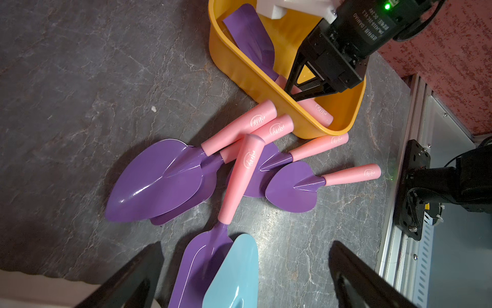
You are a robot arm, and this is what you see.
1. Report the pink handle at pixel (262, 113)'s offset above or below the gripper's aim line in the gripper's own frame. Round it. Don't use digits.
three centimetres up
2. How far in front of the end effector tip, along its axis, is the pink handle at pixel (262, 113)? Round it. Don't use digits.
fifteen centimetres
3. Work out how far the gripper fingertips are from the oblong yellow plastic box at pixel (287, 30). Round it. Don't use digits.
thirty-four centimetres
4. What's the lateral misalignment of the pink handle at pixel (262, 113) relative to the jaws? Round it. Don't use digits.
two centimetres right
